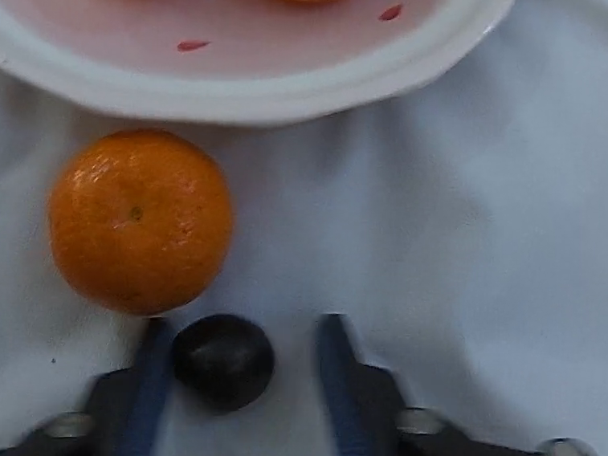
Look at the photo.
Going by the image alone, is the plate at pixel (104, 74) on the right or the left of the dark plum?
left
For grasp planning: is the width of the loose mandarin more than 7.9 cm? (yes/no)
No
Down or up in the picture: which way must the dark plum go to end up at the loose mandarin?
up
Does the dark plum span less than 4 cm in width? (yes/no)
Yes
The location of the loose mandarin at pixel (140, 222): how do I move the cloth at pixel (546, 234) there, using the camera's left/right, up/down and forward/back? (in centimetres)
left by 10.2 / up by 0.4 / back by 1.3
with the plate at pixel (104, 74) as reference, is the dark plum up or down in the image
down
